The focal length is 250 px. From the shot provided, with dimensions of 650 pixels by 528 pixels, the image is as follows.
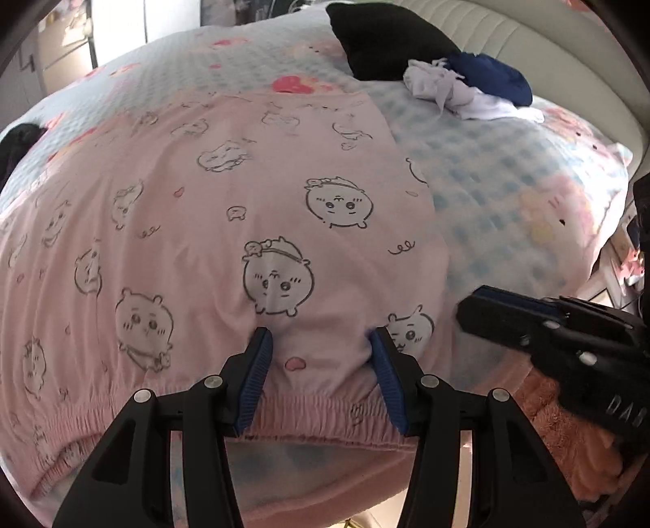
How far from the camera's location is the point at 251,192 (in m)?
0.143

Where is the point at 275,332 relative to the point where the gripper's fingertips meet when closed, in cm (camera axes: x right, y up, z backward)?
(-2.0, 0.6, 2.0)

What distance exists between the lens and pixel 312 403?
9.6 centimetres

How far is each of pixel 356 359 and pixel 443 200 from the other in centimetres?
13.5

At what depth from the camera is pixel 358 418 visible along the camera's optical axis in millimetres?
93

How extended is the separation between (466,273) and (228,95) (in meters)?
0.318

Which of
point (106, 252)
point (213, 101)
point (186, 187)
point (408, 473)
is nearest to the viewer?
point (408, 473)

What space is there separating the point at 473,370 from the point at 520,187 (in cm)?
19.0

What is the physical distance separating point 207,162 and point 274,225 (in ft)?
0.285

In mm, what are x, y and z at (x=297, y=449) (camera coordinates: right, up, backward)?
(-10, -82, -92)

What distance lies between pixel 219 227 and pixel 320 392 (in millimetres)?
100

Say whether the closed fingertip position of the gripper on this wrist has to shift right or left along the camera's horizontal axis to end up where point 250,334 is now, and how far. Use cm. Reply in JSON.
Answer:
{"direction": "left", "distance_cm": 3.1}

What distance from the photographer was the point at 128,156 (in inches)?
6.39

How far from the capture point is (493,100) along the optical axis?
0.206 m

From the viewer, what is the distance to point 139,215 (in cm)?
13.1

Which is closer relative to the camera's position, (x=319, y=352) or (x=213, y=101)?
(x=319, y=352)

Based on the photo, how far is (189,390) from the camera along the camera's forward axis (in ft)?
0.224

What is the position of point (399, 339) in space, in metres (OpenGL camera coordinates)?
(0.039, -0.034, -0.113)

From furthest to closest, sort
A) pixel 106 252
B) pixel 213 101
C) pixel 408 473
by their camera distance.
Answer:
pixel 213 101
pixel 106 252
pixel 408 473

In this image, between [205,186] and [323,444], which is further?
[205,186]

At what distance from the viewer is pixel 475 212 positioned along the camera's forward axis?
0.167 meters

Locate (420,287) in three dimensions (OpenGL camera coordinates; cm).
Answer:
(5.5, -1.0, -12.7)

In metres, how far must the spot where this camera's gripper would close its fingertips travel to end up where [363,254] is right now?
0.049

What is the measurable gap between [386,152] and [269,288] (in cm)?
15.3

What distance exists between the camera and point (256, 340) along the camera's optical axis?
99 millimetres

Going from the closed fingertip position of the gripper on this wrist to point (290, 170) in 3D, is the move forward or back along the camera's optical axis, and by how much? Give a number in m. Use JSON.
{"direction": "forward", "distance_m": 0.030}

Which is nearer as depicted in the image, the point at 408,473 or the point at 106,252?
the point at 408,473
